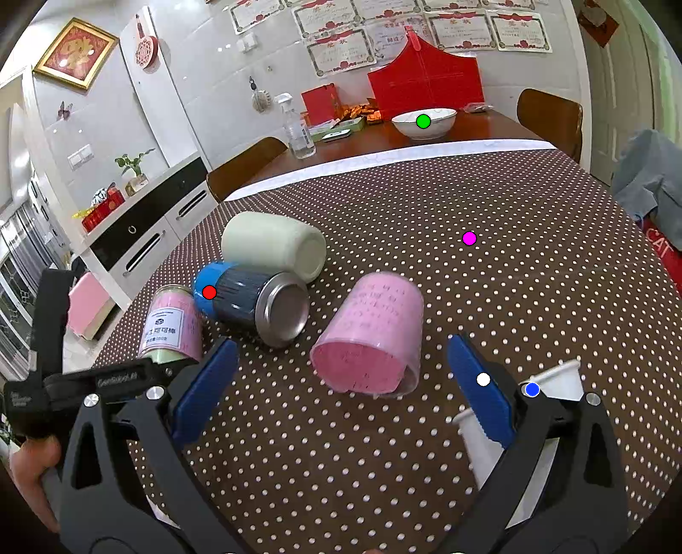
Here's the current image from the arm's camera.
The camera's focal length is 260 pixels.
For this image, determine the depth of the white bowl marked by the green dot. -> 50.8 centimetres
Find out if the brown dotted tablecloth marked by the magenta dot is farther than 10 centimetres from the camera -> yes
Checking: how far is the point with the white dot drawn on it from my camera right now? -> 7.8 centimetres
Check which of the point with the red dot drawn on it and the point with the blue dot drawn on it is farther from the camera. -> the point with the red dot drawn on it
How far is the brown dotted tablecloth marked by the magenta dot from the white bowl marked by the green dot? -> 38.9 centimetres
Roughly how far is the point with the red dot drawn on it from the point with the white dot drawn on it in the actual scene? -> 22.9 centimetres
